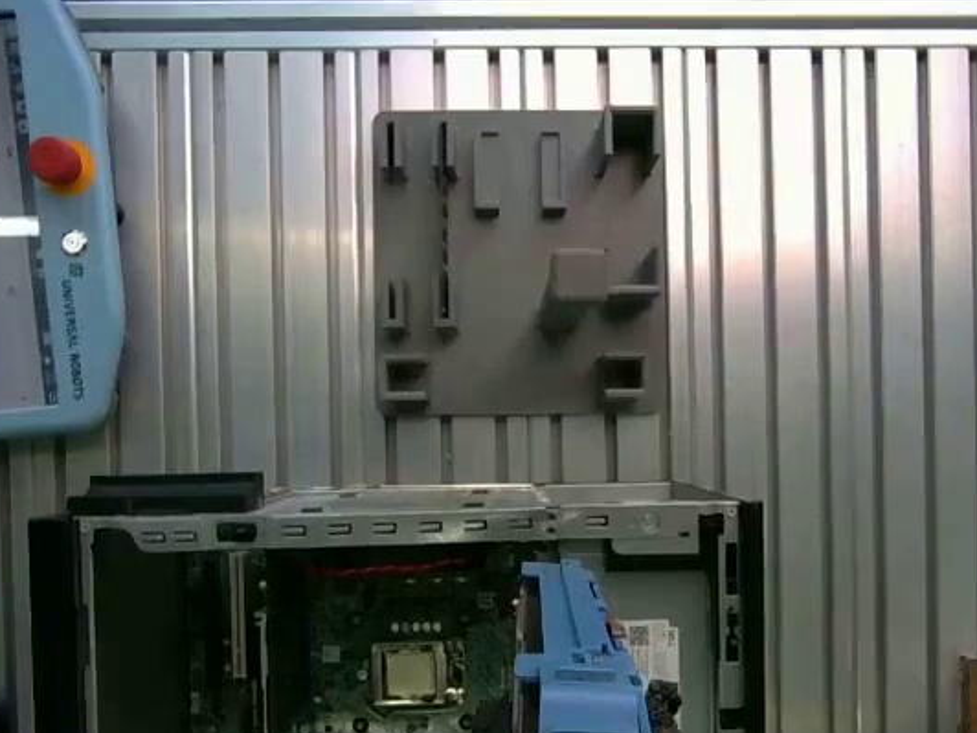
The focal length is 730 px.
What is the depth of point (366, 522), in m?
0.35
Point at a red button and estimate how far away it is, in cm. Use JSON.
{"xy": [56, 160], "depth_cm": 45.7}
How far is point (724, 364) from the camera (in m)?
0.53
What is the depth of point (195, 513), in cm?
36.3
